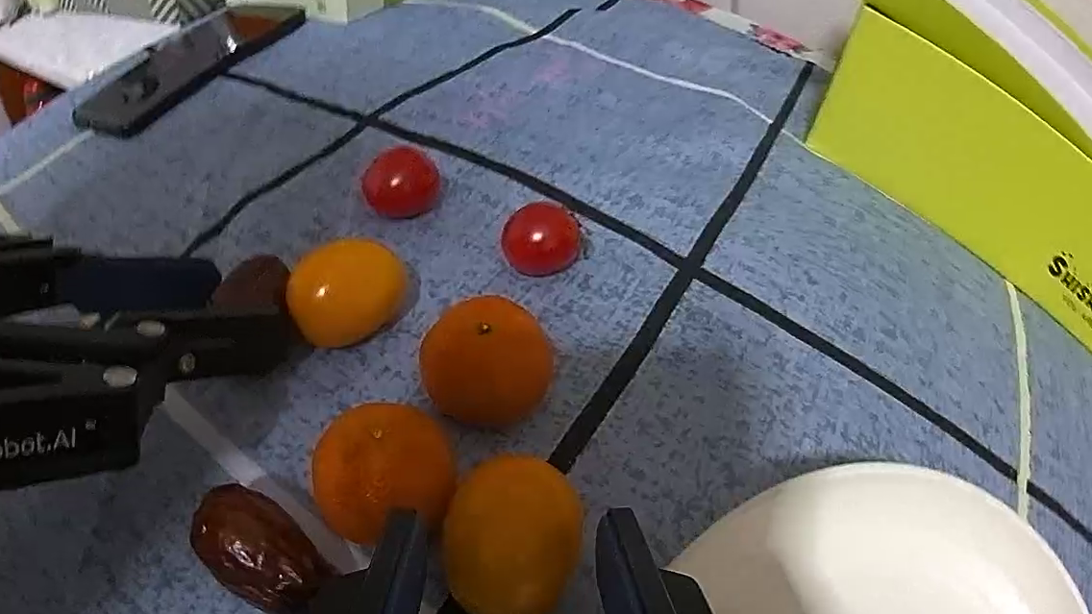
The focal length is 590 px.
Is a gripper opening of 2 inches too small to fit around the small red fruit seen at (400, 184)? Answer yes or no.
no
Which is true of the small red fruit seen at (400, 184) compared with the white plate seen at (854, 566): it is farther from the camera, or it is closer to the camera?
farther
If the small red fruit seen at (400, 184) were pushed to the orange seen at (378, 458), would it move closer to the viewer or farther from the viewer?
closer
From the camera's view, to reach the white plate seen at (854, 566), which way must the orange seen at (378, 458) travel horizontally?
right
